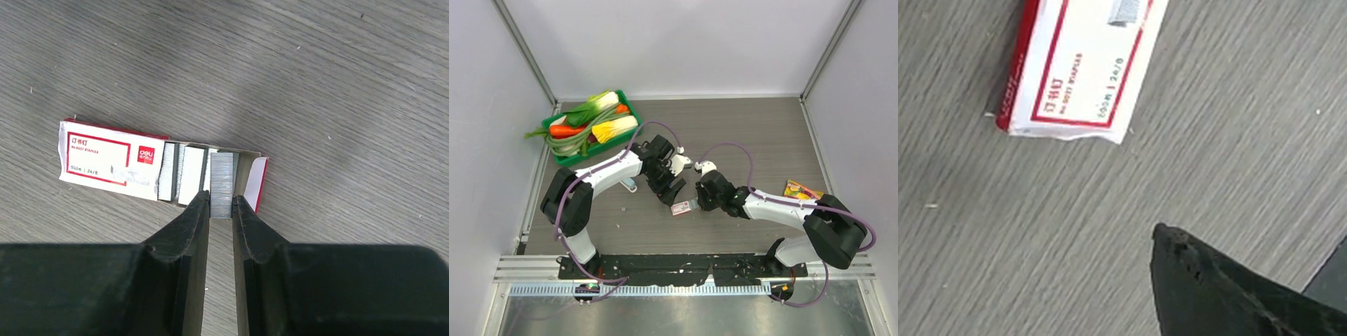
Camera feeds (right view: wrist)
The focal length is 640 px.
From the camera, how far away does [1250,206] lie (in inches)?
10.13

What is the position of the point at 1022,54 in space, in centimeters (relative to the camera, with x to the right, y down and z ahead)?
(-2.8, -3.2, 17.7)

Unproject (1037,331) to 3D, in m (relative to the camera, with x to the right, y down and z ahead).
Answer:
(-0.032, 0.062, 0.241)

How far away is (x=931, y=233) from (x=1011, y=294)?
0.137 ft

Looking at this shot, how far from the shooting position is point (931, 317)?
217mm

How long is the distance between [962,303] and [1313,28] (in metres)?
0.153

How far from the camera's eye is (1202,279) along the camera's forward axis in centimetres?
11.5

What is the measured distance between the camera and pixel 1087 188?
0.219 meters

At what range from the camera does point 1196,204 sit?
245 millimetres

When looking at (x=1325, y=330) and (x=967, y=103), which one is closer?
(x=1325, y=330)

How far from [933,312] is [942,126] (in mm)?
71

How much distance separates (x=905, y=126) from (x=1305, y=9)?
0.446 feet

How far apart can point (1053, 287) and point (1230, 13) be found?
0.112 meters

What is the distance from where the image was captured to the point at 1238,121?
0.234 m

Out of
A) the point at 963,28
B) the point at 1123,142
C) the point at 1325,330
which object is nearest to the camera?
the point at 1325,330

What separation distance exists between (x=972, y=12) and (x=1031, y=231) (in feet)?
0.260

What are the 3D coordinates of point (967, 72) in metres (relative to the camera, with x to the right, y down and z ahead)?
(-0.045, -0.028, 0.180)

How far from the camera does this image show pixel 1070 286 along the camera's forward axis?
0.237m

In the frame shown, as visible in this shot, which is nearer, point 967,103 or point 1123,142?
point 967,103

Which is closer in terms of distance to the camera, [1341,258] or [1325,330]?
[1325,330]

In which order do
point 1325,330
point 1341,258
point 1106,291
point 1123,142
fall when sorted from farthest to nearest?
1. point 1341,258
2. point 1106,291
3. point 1123,142
4. point 1325,330

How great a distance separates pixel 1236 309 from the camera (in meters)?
0.099

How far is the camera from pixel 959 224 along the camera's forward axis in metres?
0.203
